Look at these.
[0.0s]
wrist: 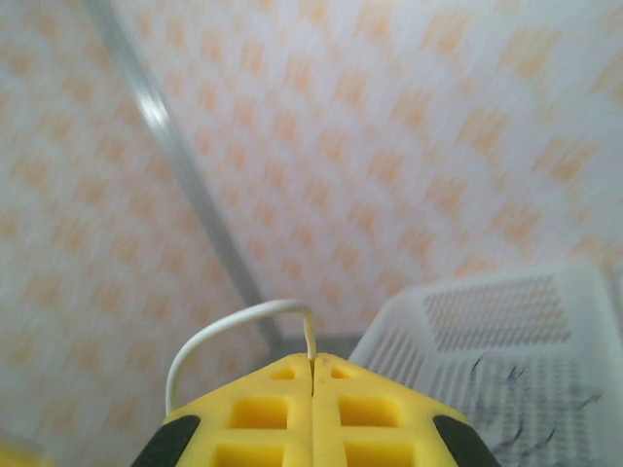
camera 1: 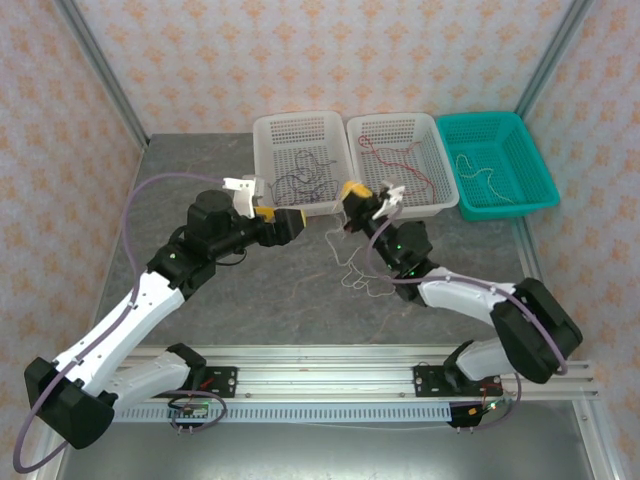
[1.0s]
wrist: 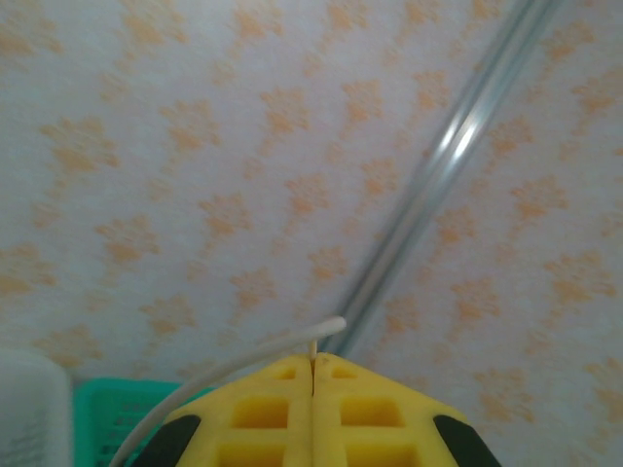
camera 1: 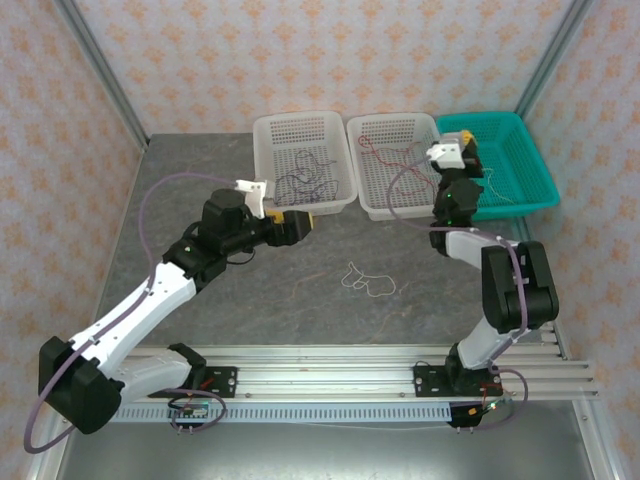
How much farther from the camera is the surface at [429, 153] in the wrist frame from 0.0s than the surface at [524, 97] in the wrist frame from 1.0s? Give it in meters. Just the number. 0.070
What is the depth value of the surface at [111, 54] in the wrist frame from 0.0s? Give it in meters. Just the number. 0.760
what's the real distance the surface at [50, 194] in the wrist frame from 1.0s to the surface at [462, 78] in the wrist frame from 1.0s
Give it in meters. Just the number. 0.461
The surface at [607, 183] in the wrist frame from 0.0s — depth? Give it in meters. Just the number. 0.410
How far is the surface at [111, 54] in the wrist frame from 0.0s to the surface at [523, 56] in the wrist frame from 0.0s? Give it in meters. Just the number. 0.746
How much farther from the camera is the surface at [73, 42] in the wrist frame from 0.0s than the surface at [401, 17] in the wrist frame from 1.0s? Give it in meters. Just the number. 0.304
